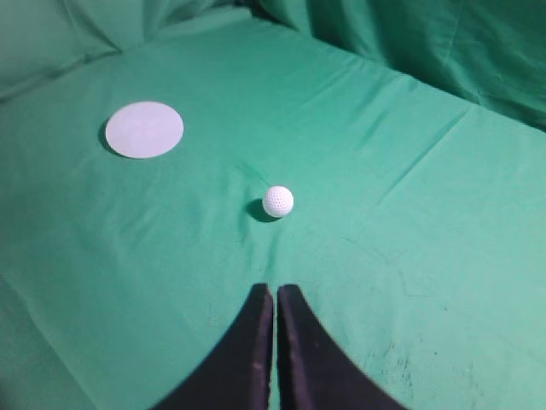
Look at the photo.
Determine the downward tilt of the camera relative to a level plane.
approx. 49 deg
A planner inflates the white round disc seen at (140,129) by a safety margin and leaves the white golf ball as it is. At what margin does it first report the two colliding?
approx. 20.4 cm
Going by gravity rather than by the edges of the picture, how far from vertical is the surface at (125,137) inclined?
approx. 85 deg
